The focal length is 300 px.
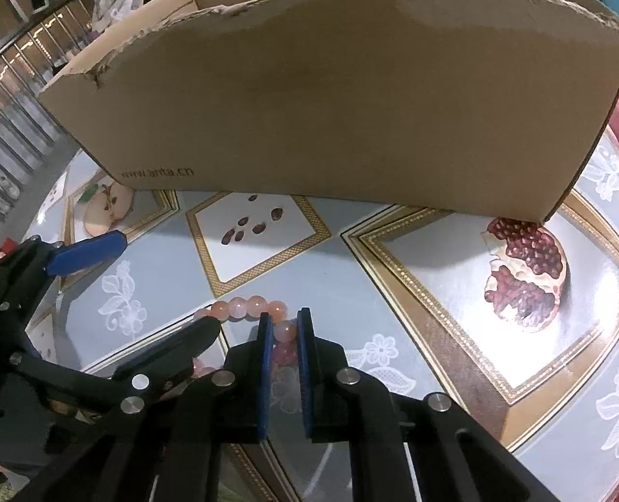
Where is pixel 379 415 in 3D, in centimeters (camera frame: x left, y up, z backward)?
(-1.8, -4.1, -6.5)

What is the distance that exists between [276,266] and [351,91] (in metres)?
0.09

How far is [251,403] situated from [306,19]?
0.370 ft

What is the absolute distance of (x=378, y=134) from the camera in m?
0.11

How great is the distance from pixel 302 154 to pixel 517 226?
117 millimetres

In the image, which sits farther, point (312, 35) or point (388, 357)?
point (388, 357)

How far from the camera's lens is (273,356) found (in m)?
0.13

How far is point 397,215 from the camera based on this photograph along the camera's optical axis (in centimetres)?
14.7

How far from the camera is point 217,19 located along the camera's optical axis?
7.1 cm

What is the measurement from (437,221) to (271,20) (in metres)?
0.12

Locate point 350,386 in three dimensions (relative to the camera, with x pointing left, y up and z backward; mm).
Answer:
(-12, -38, -76)

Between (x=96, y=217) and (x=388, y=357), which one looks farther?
(x=96, y=217)

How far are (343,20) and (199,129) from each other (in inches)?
3.46

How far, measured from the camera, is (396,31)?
0.07 meters

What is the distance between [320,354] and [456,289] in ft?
0.24

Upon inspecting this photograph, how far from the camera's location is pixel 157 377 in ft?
0.29

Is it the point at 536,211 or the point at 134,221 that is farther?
the point at 134,221

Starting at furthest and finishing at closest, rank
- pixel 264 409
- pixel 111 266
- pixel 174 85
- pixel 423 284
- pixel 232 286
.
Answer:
pixel 111 266, pixel 232 286, pixel 423 284, pixel 174 85, pixel 264 409

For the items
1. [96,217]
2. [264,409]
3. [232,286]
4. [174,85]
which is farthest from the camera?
[96,217]

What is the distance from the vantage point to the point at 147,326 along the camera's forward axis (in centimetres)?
14.7

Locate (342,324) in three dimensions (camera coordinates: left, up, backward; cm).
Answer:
(-1.5, -3.2, -12.7)

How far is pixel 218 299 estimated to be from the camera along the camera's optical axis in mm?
146

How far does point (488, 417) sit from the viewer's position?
93mm
